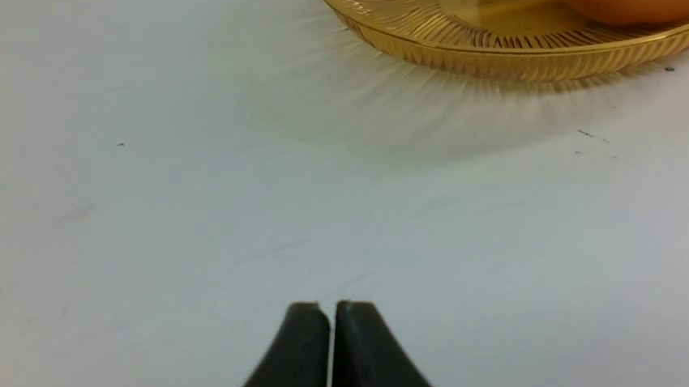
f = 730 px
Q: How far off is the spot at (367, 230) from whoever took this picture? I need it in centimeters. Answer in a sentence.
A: The depth is 30.4cm.
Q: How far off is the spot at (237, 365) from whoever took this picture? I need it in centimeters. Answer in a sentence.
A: The depth is 26.4cm.
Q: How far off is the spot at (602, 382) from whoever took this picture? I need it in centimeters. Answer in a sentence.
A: The depth is 24.4cm.
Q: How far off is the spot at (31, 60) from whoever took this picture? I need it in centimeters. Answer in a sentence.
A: The depth is 43.9cm.
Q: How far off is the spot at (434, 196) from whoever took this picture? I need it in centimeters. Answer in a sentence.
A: The depth is 31.4cm.
